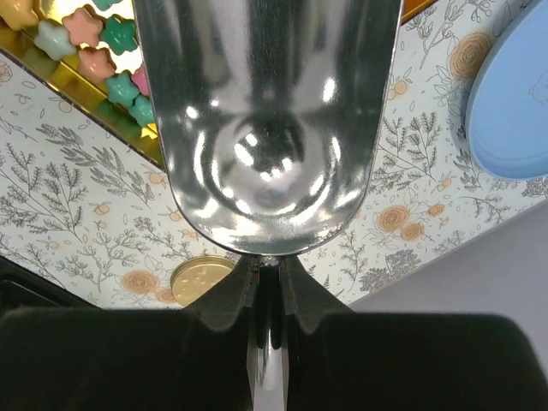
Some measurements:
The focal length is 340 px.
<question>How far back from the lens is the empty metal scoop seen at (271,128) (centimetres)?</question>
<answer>Along the camera's viewing axis, the empty metal scoop seen at (271,128) is 9.4 cm out.</answer>
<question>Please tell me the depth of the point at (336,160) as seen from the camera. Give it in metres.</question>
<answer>Seen from the camera, the point at (336,160) lies at a depth of 0.098 m.</answer>
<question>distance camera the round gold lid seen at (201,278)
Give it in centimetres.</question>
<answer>The round gold lid seen at (201,278) sits 38.4 cm from the camera.</answer>
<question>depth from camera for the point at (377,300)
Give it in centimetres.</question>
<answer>The z-distance from the camera to the point at (377,300) is 49.3 cm.</answer>
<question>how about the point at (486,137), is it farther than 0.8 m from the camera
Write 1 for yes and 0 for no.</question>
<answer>0</answer>
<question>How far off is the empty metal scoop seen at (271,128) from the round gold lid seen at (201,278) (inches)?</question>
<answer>distance from the round gold lid seen at (201,278) to the empty metal scoop seen at (271,128) is roughly 12.5 in</answer>
